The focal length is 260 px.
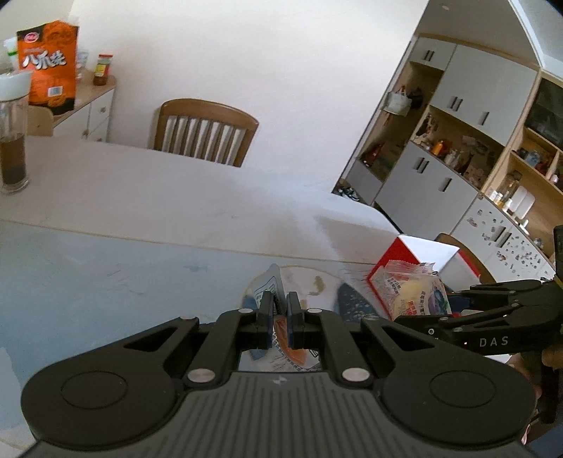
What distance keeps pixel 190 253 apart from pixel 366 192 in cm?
291.5

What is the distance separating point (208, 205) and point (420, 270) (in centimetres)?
37.3

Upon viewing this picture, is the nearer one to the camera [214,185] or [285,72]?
[214,185]

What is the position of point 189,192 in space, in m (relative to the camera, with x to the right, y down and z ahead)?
(-0.171, -0.082, 0.478)

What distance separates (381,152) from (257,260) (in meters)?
2.881

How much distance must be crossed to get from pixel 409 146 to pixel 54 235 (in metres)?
2.883

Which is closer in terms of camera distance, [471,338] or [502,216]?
[471,338]

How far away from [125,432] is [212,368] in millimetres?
29

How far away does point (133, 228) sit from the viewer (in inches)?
13.72

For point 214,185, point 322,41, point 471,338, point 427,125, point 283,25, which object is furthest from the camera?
point 427,125

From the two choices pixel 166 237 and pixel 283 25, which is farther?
pixel 283 25

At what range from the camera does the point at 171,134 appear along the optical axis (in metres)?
1.023

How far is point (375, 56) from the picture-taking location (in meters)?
1.075

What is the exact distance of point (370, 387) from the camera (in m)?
0.054

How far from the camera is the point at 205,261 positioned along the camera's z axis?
0.362m

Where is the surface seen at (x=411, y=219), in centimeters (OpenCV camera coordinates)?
(129.4, -15.5, 234.9)

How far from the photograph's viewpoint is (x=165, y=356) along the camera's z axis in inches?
2.54

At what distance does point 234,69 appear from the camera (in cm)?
98.7

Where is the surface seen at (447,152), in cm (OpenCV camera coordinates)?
(176.4, -86.7, 226.0)

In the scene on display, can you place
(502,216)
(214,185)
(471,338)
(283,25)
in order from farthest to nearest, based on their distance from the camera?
(502,216) > (283,25) > (214,185) > (471,338)

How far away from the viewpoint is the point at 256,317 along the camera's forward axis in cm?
10.4

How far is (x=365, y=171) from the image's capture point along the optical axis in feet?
9.894

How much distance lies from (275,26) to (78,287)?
1.196 metres
